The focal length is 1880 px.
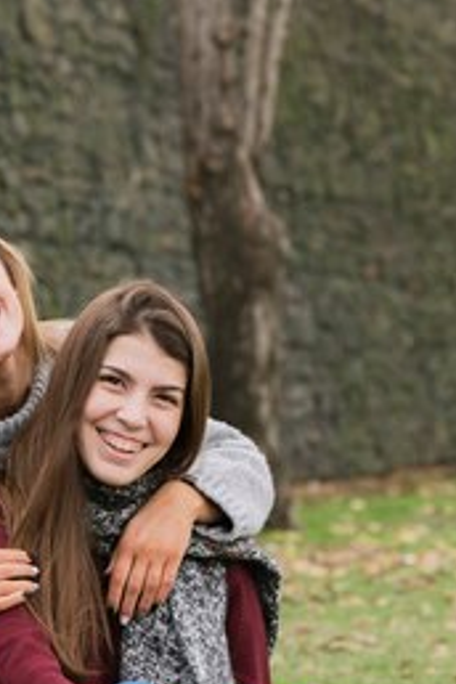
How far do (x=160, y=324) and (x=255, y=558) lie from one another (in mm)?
456

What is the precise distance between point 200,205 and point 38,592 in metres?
7.12

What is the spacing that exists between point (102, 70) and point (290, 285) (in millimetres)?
2728

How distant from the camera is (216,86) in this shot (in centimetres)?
994

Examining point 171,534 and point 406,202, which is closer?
point 171,534

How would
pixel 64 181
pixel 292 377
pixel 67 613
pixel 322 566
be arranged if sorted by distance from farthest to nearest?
pixel 292 377 > pixel 64 181 > pixel 322 566 > pixel 67 613

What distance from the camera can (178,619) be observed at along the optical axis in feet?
10.3

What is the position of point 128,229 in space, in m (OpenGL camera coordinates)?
(-0.61, 0.69, -11.58)

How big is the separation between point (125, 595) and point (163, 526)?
0.13 meters

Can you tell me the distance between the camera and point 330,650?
6.57 metres

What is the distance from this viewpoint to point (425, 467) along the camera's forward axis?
603 inches

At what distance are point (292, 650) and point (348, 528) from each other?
370cm

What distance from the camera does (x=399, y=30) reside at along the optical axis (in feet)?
50.1

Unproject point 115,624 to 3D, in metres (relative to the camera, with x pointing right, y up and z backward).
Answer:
(-0.19, -0.48, -3.17)

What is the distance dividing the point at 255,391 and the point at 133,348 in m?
6.90

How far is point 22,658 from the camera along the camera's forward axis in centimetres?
289

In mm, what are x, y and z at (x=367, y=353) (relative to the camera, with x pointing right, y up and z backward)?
(1076, -93, -14533)

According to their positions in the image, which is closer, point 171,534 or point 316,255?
point 171,534

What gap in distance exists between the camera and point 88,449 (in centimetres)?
314

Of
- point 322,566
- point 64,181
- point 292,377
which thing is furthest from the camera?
point 292,377

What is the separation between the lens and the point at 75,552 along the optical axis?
3.04m

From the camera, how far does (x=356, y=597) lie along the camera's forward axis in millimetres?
7799

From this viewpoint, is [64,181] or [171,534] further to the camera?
[64,181]
